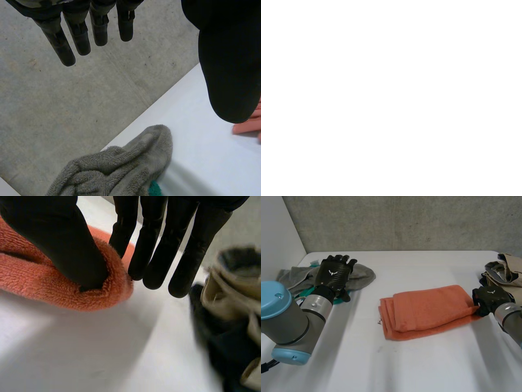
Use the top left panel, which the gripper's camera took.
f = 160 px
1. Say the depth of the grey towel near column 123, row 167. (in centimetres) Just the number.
29.0
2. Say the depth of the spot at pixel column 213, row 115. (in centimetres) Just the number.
33.2
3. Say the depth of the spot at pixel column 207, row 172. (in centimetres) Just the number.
23.0
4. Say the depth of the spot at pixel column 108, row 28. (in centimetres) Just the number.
64.6
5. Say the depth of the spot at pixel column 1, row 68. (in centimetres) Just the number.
54.3
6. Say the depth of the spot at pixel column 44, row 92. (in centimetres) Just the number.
58.1
